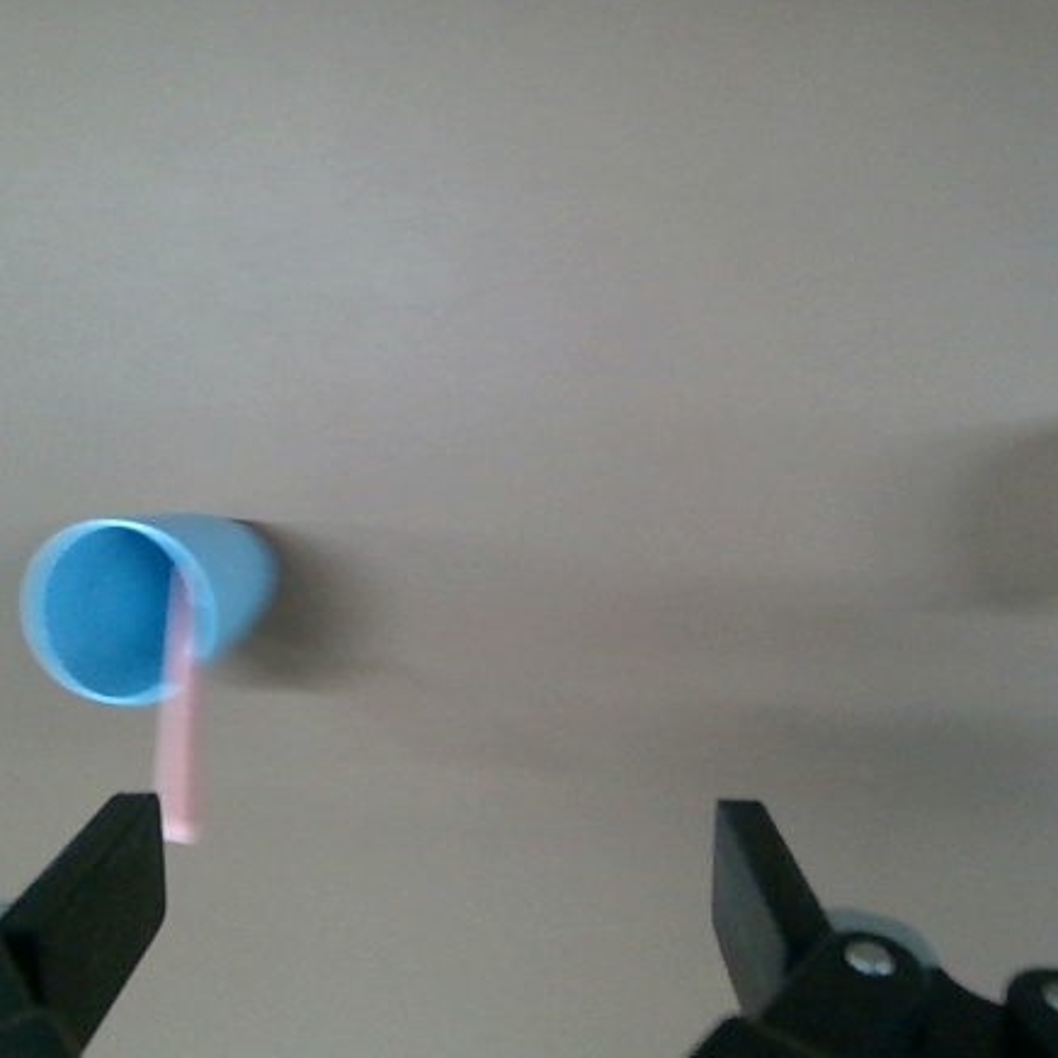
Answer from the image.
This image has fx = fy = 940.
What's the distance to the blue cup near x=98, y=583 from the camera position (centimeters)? About 43.3 cm.
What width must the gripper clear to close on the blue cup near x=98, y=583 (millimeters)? Something like 107 mm.
